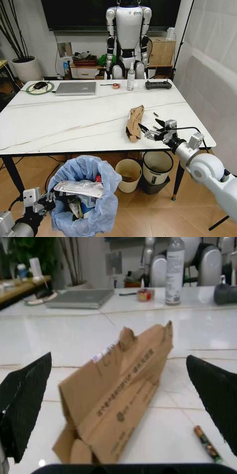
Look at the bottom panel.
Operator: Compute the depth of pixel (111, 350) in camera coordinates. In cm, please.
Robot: It's roughly 27.7 cm from the lens.
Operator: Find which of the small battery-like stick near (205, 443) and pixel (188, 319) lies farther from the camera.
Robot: Pixel (188, 319) is the farther one.
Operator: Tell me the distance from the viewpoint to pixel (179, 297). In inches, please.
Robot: Depth: 23.3 in.
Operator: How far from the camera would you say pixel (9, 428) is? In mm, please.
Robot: Pixel (9, 428) sits about 68 mm away.
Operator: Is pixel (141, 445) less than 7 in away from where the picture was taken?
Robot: no
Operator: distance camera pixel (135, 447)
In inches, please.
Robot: It's roughly 9.2 in from the lens.
